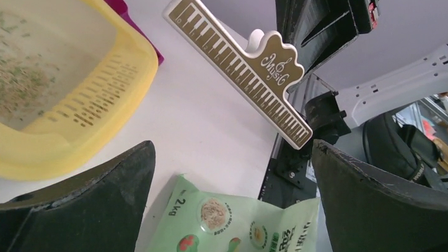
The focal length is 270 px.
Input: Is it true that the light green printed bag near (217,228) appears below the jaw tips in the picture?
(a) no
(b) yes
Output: b
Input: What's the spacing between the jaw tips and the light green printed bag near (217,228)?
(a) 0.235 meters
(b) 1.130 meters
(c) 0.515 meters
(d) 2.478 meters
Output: a
